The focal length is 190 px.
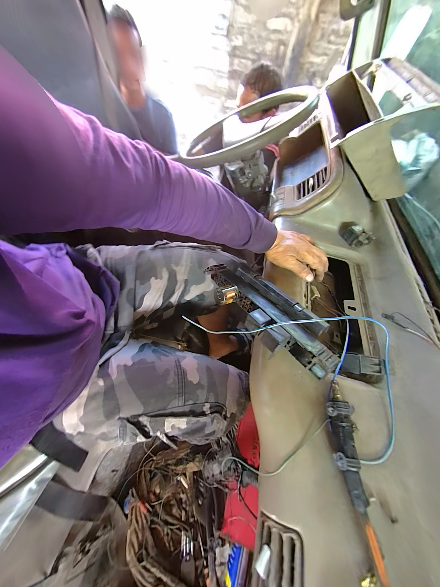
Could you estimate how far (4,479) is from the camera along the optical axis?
1.259ft

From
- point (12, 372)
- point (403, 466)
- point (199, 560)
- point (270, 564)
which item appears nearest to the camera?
point (12, 372)

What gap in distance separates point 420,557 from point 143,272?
21.77 inches

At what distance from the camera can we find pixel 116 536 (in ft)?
1.814

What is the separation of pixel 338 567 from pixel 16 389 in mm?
357

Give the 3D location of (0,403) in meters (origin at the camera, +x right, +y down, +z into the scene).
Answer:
(-0.174, 0.088, 0.149)

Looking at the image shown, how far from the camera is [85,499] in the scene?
47.5cm

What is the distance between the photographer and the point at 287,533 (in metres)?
0.205

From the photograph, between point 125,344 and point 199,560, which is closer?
point 125,344

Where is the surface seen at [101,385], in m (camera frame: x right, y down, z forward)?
(-0.203, 0.157, 0.320)

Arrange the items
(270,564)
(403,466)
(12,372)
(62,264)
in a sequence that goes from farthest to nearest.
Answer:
(62,264)
(403,466)
(270,564)
(12,372)

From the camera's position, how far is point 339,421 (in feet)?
0.793

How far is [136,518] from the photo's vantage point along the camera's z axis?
565 mm

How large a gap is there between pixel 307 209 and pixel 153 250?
0.394 metres

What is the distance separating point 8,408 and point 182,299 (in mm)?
357

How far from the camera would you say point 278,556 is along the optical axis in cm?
20.2

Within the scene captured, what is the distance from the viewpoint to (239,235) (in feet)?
1.154

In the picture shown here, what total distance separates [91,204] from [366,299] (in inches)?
19.09

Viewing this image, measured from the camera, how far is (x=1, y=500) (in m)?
0.370

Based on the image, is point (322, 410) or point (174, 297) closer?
point (322, 410)

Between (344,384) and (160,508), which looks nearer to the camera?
(344,384)

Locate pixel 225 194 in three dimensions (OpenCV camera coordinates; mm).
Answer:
(10, -164, 310)

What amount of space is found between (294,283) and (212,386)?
10.19 inches
